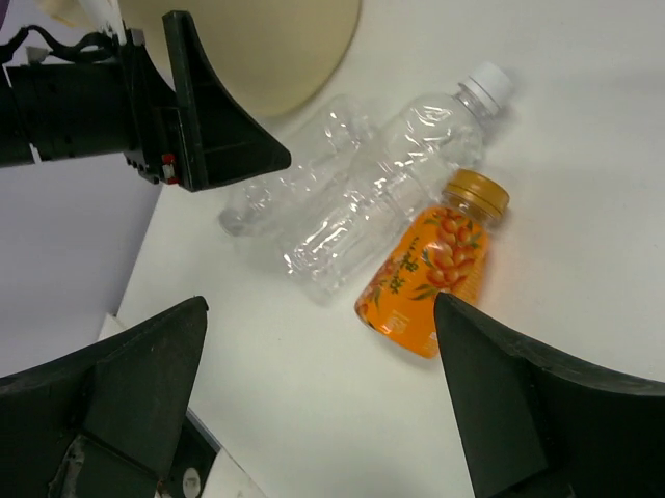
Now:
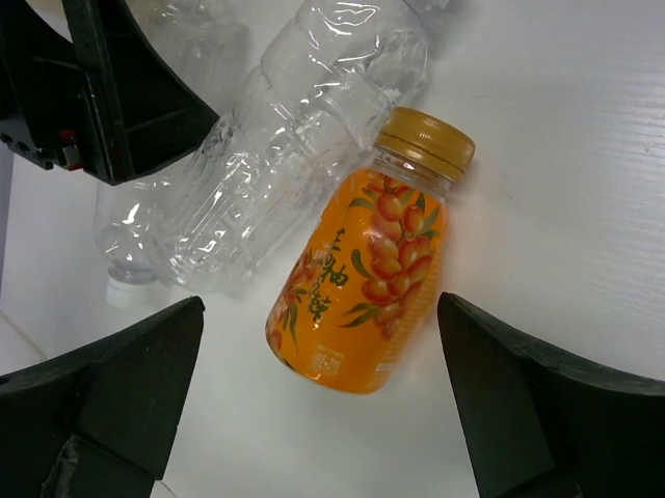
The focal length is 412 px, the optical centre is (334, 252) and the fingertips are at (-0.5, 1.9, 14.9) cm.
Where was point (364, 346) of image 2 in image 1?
[424, 315]
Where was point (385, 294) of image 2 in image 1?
[441, 280]
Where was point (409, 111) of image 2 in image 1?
[467, 171]
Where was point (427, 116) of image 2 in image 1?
[479, 174]
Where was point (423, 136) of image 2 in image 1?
[475, 186]
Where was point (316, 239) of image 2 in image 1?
[395, 251]
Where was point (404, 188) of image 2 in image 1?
[459, 216]
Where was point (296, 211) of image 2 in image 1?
[380, 239]
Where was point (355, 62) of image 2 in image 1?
[433, 143]
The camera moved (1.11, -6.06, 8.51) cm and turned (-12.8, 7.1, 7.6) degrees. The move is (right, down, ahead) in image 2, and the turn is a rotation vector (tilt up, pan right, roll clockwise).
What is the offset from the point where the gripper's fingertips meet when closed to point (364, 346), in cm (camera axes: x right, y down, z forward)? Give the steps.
Match in image 1: (424, 315)
Lens distortion: small
With the camera's turn undone = (424, 315) rotated by (12.8, -7.1, -7.6) degrees = (372, 213)
Disparity in y = 213 - 346 = -133 px
Pixels from centre = 213 - 252 = -39 px
Depth = (focal length · move down - pixels from centre · move ahead) / disparity = (412 · (-6.06) - (-39) · 8.51) / (-133) = (-2496.72 - (-331.89)) / (-133) = -2164.83 / (-133) = 16.3 cm
Right of the camera = (x - centre x) · depth / focal length = (364 - 334) · 16.3 / 412 = 1.2 cm
Down from the camera = (y - centre y) · depth / focal length = (346 - 252) · 16.3 / 412 = 3.7 cm
Offset = (right, down, depth) - fingertips = (1.2, 3.7, 16.3) - (-0.5, 1.9, 14.9) = (1.7, 1.8, 1.4) cm
Between the fingers? no
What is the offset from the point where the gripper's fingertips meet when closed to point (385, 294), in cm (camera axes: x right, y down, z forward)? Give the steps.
Match in image 1: (441, 280)
Lens distortion: small
With the camera's turn undone = (441, 280) rotated by (12.8, -7.1, -7.6) degrees = (386, 177)
Disparity in y = 177 - 294 = -117 px
Pixels from centre = 177 - 252 = -75 px
Depth = (focal length · move down - pixels from centre · move ahead) / disparity = (412 · (-6.06) - (-75) · 8.51) / (-117) = (-2496.72 - (-638.25)) / (-117) = -1858.47 / (-117) = 15.9 cm
Right of the camera = (x - centre x) · depth / focal length = (385 - 334) · 15.9 / 412 = 2.0 cm
Down from the camera = (y - centre y) · depth / focal length = (294 - 252) · 15.9 / 412 = 1.6 cm
Offset = (right, down, depth) - fingertips = (2.0, 1.6, 15.9) - (-0.5, 1.9, 14.9) = (2.5, -0.3, 1.0) cm
Between the fingers? maybe
